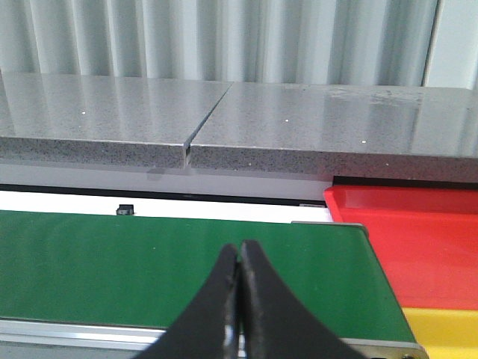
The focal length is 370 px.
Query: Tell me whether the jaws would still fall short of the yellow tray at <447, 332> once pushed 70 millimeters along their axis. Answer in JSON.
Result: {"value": true}
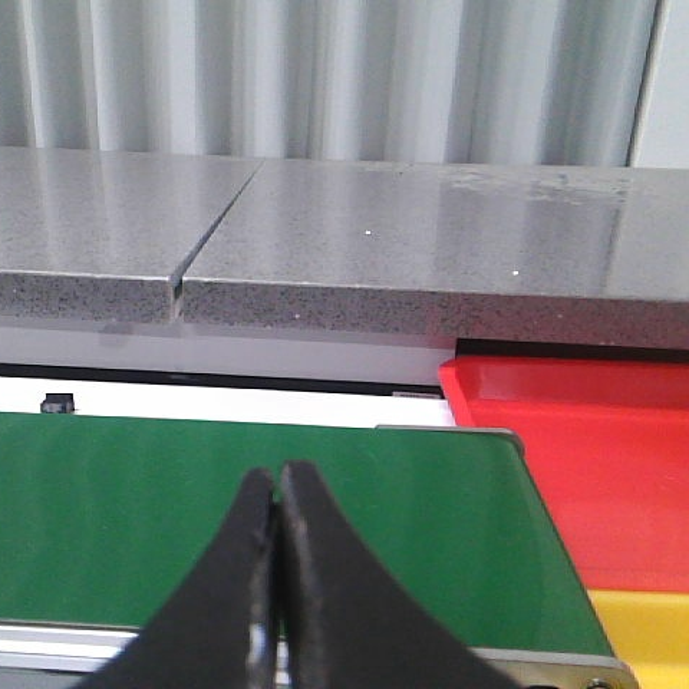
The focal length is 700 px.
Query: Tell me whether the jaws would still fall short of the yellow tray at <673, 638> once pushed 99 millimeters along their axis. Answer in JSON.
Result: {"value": true}
